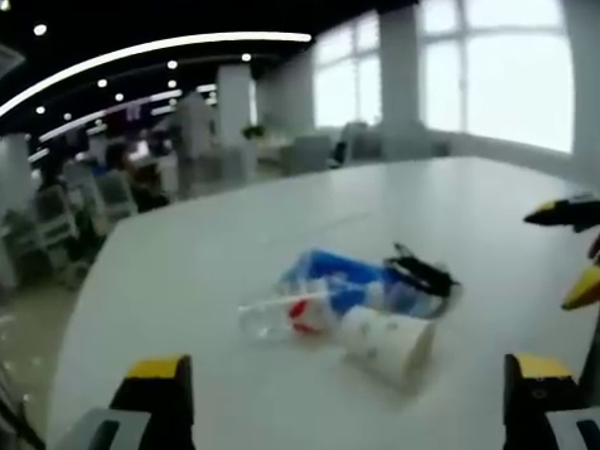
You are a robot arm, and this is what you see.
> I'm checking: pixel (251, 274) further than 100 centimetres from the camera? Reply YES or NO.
NO
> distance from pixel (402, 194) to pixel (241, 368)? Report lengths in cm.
~74.7 centimetres
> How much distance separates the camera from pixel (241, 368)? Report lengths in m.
Its depth is about 0.264 metres.
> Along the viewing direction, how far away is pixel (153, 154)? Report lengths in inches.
About 106.8 inches from the camera.
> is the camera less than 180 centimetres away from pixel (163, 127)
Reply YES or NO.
NO
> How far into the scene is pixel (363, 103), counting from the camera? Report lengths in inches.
Somewhere near 140.9 inches.
